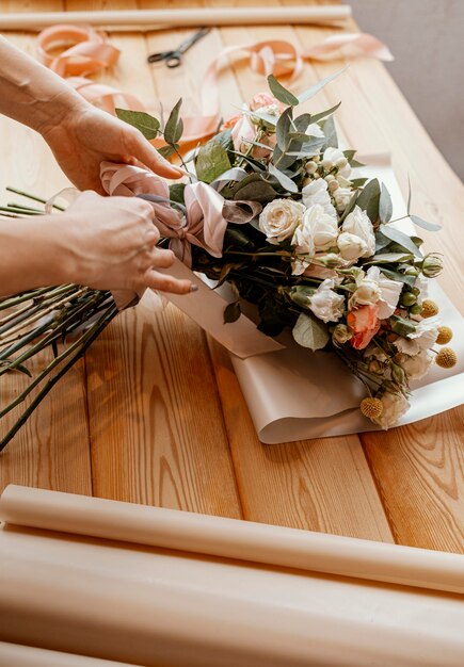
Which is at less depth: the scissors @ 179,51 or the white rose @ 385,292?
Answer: The white rose
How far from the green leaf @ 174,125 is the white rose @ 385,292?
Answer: 0.35m
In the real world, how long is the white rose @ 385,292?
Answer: 0.06m
